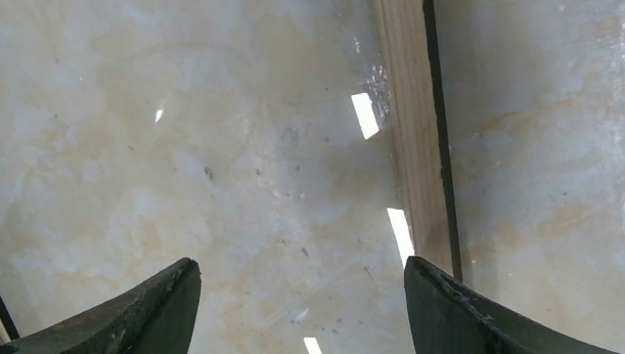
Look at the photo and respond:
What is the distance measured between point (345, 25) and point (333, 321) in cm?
12.9

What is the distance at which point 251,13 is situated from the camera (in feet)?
0.560

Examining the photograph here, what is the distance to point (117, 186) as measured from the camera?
0.747 feet

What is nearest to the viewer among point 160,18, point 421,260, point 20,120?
point 421,260

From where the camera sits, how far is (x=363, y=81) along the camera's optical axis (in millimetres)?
163

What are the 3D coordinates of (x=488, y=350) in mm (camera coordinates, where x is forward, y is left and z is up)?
(81, -33, -32)

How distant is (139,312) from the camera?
95mm

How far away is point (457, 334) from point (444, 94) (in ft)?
0.283

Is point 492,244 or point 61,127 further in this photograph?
point 61,127

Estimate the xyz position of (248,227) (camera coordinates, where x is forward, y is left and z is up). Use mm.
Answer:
(204, 30, -24)

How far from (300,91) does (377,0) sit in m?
0.043

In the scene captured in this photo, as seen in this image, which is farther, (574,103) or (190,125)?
(190,125)

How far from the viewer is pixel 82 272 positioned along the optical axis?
0.263 metres

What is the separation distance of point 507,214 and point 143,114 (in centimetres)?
16.1

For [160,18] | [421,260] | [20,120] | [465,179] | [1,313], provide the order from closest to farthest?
[421,260] < [465,179] < [160,18] < [20,120] < [1,313]

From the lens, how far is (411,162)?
6.51 inches

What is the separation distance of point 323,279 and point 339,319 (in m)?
0.022

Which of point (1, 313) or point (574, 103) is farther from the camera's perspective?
point (1, 313)

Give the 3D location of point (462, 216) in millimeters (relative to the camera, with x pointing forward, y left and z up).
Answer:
(165, -56, -15)

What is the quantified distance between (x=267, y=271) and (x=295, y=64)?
96mm

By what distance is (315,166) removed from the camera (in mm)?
181

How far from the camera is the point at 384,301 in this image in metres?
0.189

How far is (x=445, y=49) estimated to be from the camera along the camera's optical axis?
14.9cm
